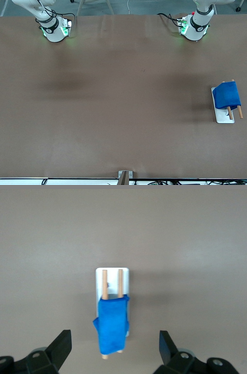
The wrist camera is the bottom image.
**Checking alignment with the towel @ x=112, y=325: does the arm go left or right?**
Left.

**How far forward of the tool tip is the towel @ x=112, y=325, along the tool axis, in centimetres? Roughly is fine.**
23 cm.

